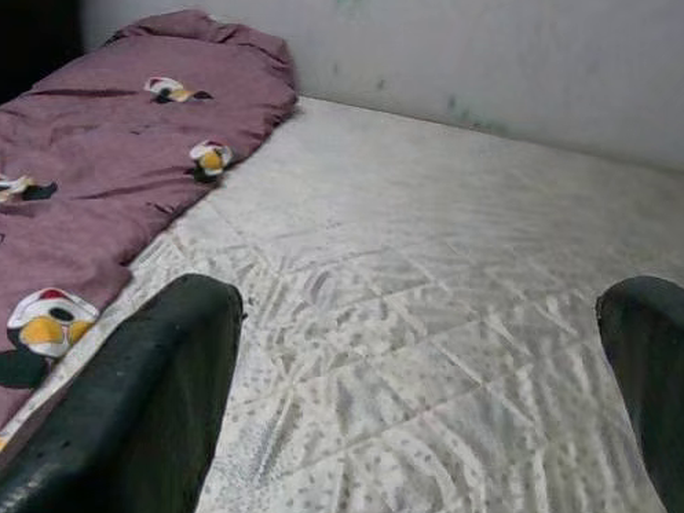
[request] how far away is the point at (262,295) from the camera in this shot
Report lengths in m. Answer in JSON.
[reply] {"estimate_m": 0.746}
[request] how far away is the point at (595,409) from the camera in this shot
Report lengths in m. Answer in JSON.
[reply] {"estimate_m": 0.633}
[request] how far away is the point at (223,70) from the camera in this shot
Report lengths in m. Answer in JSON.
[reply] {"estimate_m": 1.294}
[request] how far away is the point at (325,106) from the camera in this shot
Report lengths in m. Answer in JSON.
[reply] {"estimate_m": 1.406}
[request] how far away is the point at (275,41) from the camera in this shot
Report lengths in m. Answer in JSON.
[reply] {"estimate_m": 1.380}
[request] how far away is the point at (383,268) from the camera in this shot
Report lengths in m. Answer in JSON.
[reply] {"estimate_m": 0.831}
